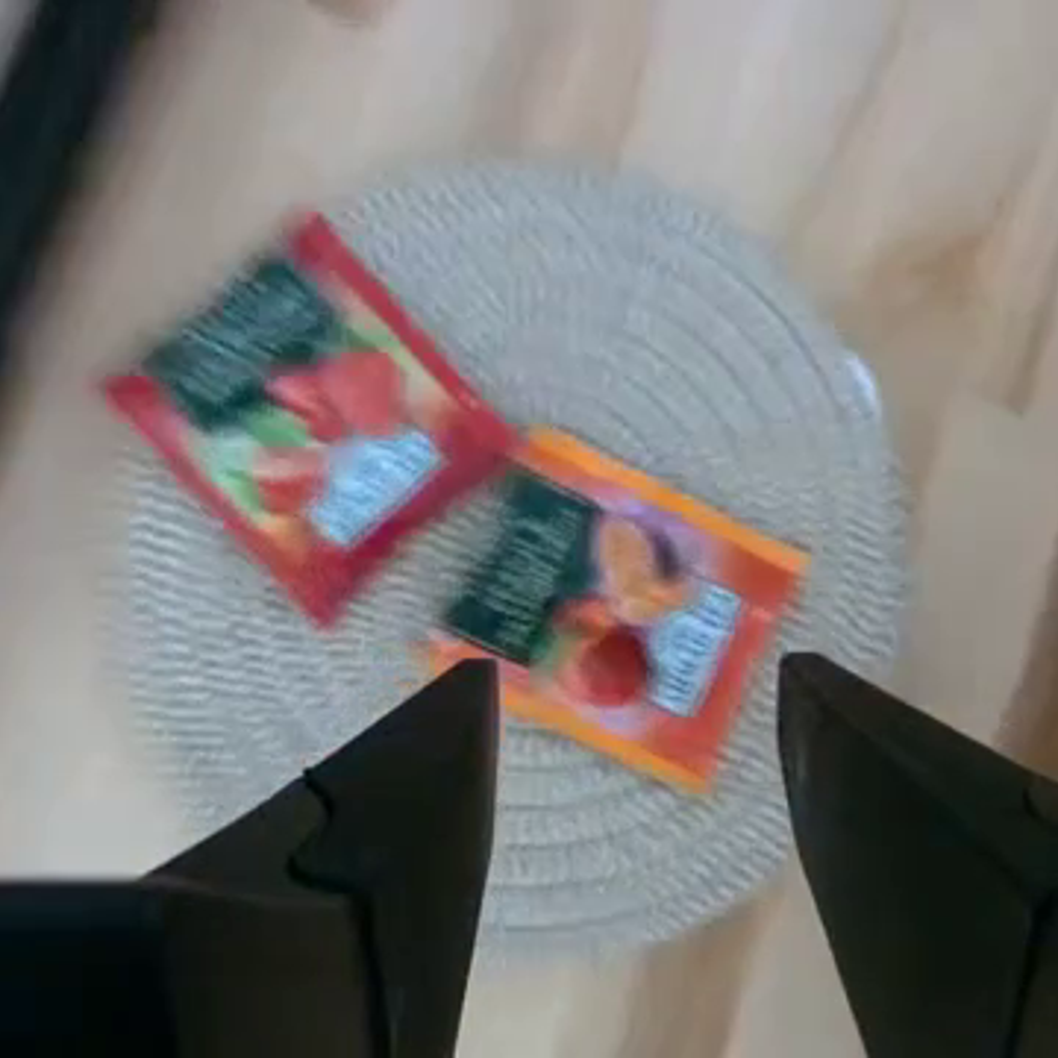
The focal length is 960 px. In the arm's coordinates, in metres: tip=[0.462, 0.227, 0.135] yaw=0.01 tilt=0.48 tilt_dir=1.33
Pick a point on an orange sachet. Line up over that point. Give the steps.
Orange sachet: pixel (618, 601)
Spot straight below the gripper: (538, 677)
Offset right in the picture ≈ 0.019 m
Offset up in the picture ≈ 0.019 m
Picture right, in the arm's axes = (cos(yaw), sin(yaw)) = (cos(0.01), sin(0.01)) = (1.000, 0.010)
Picture up, in the arm's axes = (-sin(yaw), cos(yaw)) = (-0.010, 1.000)
Move = offset right × picture right + offset up × picture up = 0.019 × (1.000, 0.010) + 0.019 × (-0.010, 1.000) = (0.019, 0.019) m
Goal = tip + move = (0.462, 0.227) + (0.019, 0.019) = (0.481, 0.246) m
Length of the move = √(0.019² + 0.019²) = 0.027 m
Lined up before moving (within 0.02 m)? 0.027 ≥ 0.02, so no
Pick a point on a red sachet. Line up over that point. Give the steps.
Red sachet: pixel (304, 415)
Spot straight below the gripper: (538, 677)
Offset right in the picture ≈ -0.055 m
Offset up in the picture ≈ 0.061 m
Picture right, in the arm's axes = (cos(yaw), sin(yaw)) = (cos(0.01), sin(0.01)) = (1.000, 0.010)
Picture up, in the arm's axes = (-sin(yaw), cos(yaw)) = (-0.010, 1.000)
Move = offset right × picture right + offset up × picture up = -0.055 × (1.000, 0.010) + 0.061 × (-0.010, 1.000) = (-0.056, 0.060) m
Goal = tip + move = (0.462, 0.227) + (-0.056, 0.060) = (0.406, 0.287) m
Length of the move = √((-0.056)² + 0.060²) = 0.082 m
Lined up before moving (within 0.02 m)? 0.082 ≥ 0.02, so no
